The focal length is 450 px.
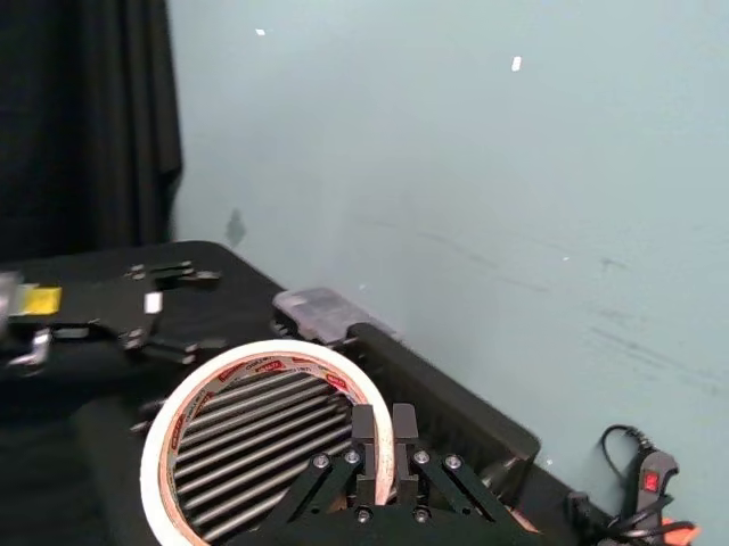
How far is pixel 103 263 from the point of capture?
73.6cm

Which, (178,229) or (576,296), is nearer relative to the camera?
(576,296)

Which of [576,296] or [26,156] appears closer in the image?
[576,296]

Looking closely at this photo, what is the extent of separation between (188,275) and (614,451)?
40.9 centimetres

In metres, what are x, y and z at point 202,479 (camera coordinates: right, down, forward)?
(-0.134, 0.162, 0.360)

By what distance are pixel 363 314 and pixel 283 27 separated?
43.6cm

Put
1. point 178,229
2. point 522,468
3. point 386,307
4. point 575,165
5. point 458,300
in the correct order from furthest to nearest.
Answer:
point 178,229 → point 386,307 → point 458,300 → point 575,165 → point 522,468

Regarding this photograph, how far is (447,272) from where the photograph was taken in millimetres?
497

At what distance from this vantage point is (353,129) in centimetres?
57.5

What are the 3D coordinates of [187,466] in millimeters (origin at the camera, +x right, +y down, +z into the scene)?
(-149, 155, 369)

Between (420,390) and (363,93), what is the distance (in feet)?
1.198

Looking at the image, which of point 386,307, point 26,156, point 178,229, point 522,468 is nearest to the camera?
point 522,468

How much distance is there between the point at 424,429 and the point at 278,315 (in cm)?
26.2

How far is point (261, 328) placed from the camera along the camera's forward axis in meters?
0.619

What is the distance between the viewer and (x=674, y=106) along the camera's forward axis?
12.63 inches

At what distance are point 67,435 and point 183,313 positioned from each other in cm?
24.4

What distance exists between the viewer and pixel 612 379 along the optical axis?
1.248 feet

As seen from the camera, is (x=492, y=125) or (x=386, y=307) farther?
(x=386, y=307)

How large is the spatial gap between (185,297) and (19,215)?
51.4cm

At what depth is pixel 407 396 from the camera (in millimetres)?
423

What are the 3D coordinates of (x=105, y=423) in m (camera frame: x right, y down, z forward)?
(-0.179, 0.099, 0.304)

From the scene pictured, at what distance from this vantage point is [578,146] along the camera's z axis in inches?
14.73

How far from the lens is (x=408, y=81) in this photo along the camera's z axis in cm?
49.9
